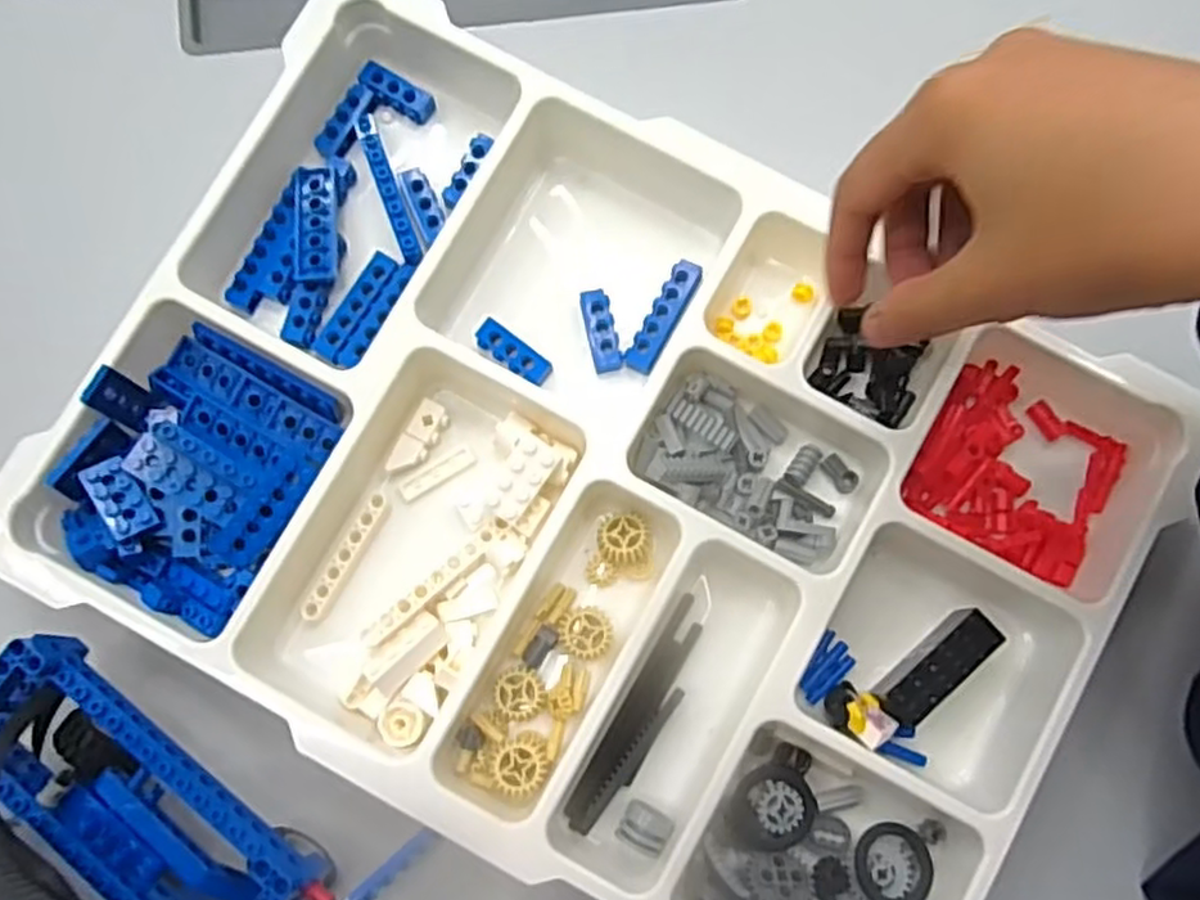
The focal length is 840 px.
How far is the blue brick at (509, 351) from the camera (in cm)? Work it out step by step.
Edges: (477, 328), (546, 380)
True span ≈ 3.5 cm
Span in pixels = sqrt((546 - 477)^2 + (380 - 328)^2) = 86 px
Distance = focal length * true span / span in pixels = 840 * 3.5 / 86 = 34.2 cm
